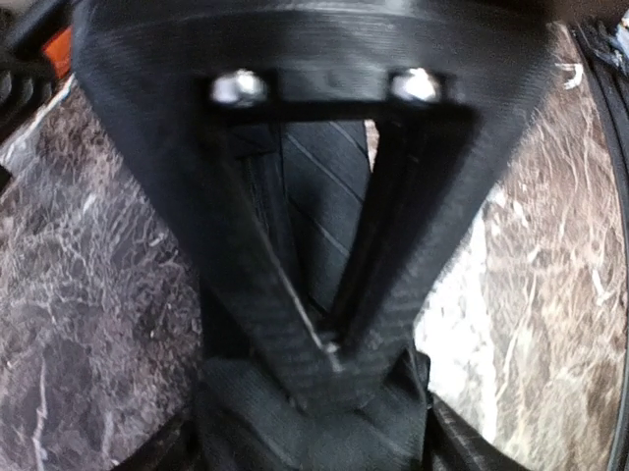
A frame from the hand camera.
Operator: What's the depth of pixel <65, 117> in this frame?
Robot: 14.3 cm.
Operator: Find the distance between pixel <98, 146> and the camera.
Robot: 13.5 cm.
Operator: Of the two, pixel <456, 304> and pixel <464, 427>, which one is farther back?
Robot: Pixel <456, 304>.
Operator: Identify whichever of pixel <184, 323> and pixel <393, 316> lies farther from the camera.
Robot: Pixel <184, 323>.
